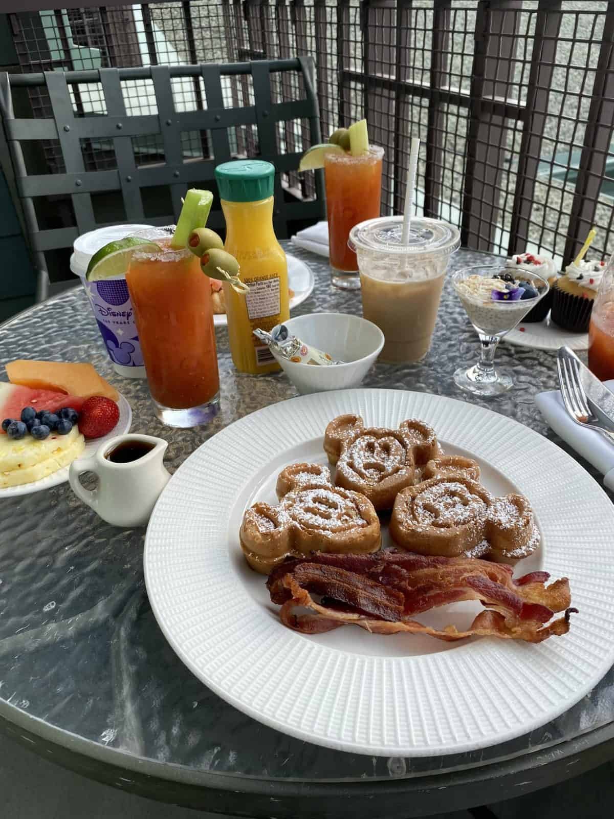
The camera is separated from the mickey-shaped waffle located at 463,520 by 505 mm.
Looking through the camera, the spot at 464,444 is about 589 mm away.
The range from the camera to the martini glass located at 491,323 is 658 mm.
